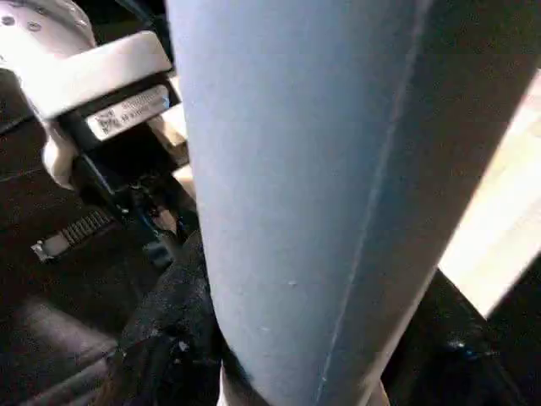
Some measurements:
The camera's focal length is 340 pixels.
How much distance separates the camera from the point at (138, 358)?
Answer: about 6.2 cm
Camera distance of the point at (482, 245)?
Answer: about 20.1 cm
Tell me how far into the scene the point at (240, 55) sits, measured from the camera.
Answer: about 4.0 cm
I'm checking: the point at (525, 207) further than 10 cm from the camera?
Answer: yep
